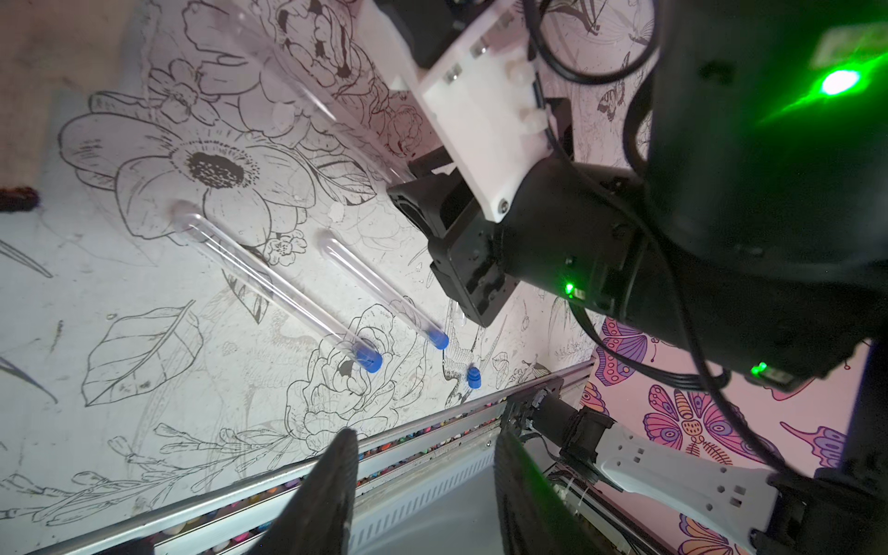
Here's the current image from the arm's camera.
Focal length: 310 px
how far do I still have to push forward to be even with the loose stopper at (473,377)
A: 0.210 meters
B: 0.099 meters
A

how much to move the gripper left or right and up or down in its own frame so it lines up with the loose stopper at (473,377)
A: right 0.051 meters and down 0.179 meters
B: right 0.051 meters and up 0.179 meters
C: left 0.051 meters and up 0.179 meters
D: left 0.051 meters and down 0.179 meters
A

